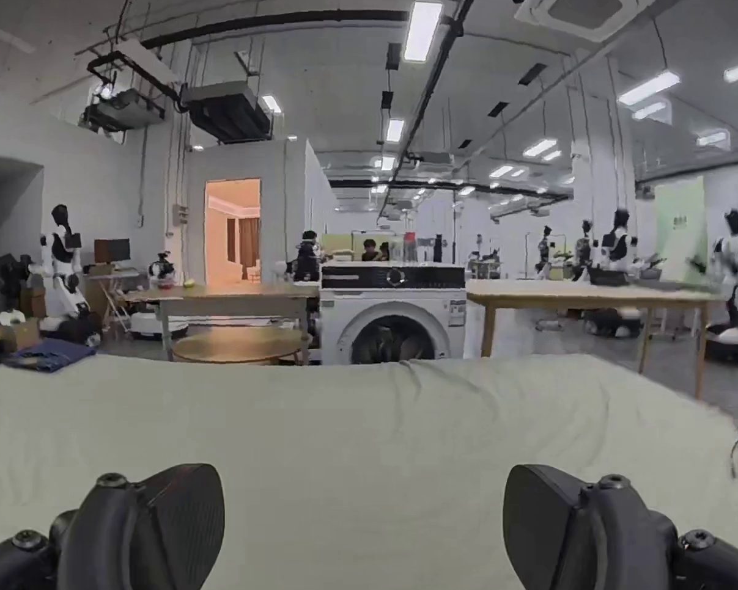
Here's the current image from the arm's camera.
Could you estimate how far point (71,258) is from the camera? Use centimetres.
283.0 centimetres

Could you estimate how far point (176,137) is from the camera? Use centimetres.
538.8 centimetres

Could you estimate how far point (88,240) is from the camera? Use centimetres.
419.9 centimetres

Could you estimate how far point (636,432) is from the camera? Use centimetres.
48.1 centimetres

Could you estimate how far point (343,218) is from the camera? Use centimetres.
791.6 centimetres

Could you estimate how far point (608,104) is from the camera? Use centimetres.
517.5 centimetres

